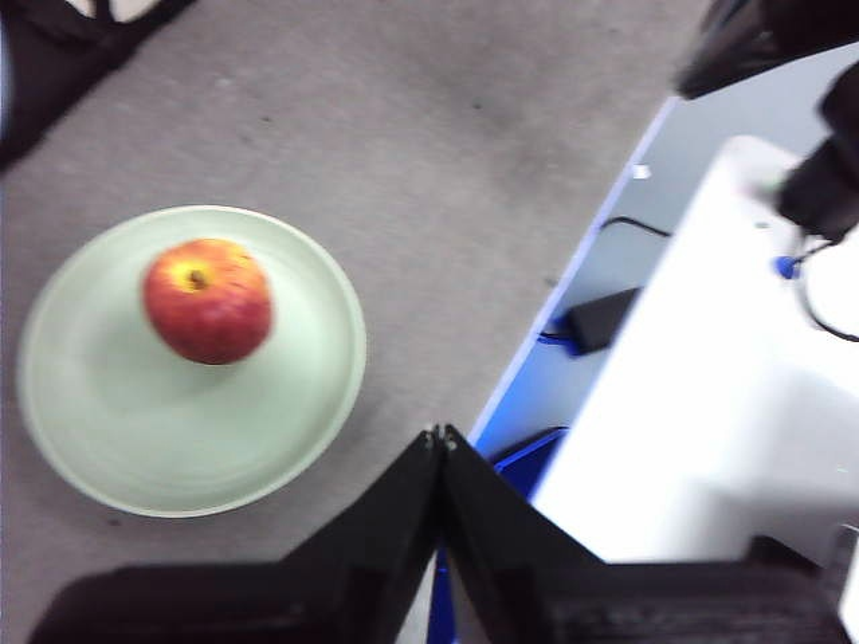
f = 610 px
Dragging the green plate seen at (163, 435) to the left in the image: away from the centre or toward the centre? Away from the centre
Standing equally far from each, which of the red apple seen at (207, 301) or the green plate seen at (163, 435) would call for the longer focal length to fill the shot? The red apple
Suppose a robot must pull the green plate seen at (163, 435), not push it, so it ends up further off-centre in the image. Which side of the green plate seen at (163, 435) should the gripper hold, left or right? Left
